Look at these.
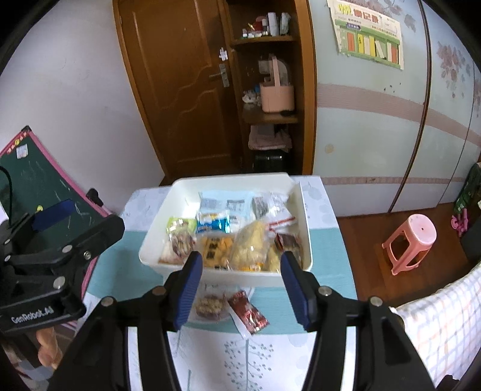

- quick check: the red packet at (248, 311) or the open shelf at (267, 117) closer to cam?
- the red packet
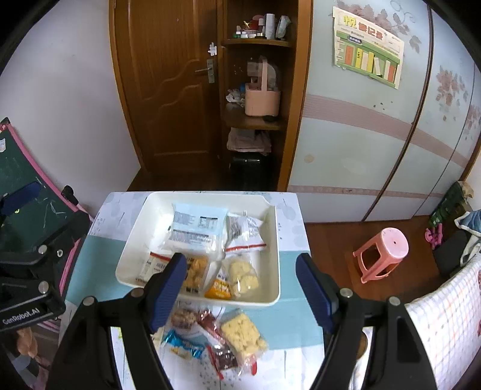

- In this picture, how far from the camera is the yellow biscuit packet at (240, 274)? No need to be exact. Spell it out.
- thirty-three centimetres
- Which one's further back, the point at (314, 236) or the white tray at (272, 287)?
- the point at (314, 236)
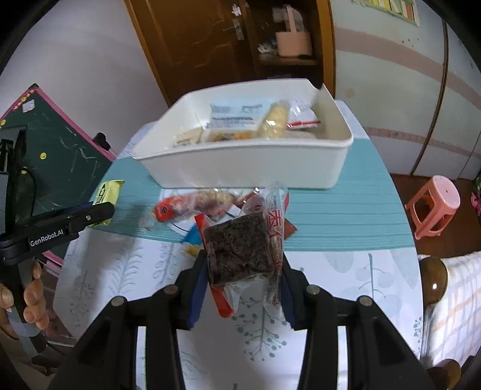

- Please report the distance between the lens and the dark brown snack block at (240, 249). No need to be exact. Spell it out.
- eleven centimetres
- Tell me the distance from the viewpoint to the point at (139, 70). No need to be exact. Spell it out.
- ninety-nine centimetres
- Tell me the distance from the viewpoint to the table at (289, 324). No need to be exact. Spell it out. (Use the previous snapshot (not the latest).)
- thirty centimetres
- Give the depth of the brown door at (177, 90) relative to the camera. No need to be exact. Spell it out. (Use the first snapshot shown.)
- one hundred nineteen centimetres
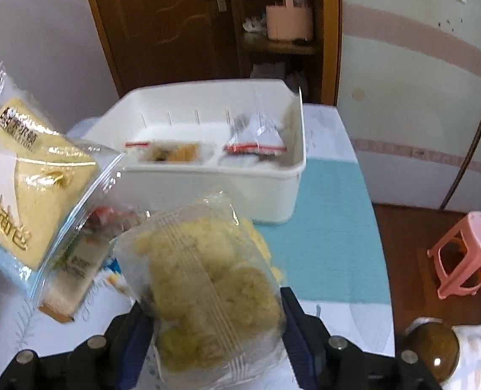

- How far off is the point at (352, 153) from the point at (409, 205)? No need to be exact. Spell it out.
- one hundred three centimetres
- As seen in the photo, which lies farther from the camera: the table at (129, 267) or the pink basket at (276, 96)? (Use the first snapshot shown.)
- the pink basket
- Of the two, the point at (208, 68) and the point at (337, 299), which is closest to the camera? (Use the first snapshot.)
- the point at (337, 299)
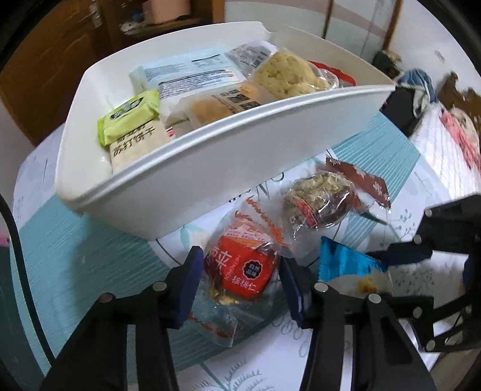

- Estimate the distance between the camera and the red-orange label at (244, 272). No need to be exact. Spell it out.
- ten centimetres
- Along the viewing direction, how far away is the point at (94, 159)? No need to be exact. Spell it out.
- eleven centimetres
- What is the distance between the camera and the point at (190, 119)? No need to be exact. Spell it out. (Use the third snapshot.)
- thirty-nine centimetres
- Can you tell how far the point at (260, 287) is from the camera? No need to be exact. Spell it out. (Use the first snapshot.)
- thirty-two centimetres
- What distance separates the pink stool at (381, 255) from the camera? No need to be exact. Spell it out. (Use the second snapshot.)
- eighty-one centimetres
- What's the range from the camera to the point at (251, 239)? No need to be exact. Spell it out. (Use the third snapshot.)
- eleven centimetres
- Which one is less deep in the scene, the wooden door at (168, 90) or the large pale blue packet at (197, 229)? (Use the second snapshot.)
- the large pale blue packet
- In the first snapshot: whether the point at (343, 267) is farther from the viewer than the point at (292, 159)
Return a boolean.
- false
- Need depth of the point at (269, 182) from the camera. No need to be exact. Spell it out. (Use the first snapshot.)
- forty-three centimetres
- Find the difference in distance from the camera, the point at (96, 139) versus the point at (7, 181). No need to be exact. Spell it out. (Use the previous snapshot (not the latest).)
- twenty-four centimetres
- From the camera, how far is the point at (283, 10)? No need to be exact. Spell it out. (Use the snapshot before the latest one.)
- seventy-seven centimetres
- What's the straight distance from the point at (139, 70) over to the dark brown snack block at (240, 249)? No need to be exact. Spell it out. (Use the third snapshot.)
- one hundred sixty-two centimetres
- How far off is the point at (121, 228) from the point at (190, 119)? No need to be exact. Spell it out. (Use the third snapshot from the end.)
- twenty-nine centimetres
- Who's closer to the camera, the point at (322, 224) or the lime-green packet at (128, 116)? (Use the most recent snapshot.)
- the point at (322, 224)
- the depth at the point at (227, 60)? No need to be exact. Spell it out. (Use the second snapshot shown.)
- ninety-six centimetres
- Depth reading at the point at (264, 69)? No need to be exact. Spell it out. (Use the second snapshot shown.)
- sixty-seven centimetres
